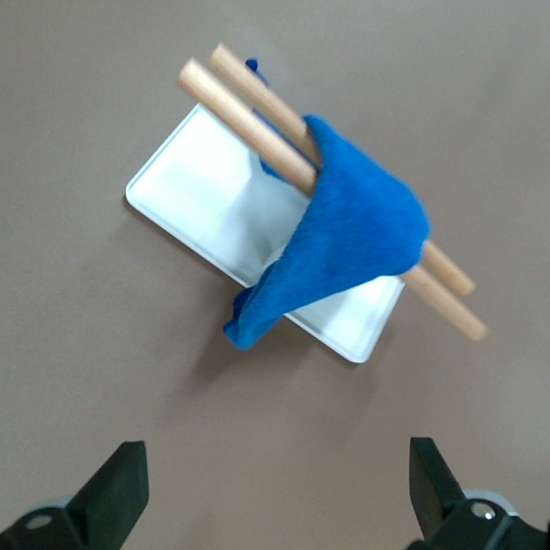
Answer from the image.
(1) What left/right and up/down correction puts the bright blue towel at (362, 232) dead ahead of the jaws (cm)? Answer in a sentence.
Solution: Go 4.0 centimetres right and 8.1 centimetres up.
